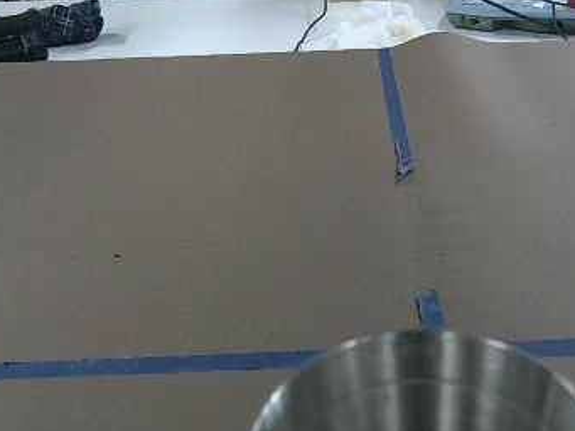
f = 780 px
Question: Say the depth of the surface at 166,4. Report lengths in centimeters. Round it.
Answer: The camera is 128 cm from the surface at 166,4.

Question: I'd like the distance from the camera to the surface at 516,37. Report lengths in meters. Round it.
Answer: It's 1.00 m away.

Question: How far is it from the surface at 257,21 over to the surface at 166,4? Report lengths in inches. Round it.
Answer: About 8 in apart.

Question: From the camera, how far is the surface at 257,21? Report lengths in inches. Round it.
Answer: 46 in from the camera.

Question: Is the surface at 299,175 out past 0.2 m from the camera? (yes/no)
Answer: Yes

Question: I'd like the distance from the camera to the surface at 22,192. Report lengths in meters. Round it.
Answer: Its depth is about 0.46 m.

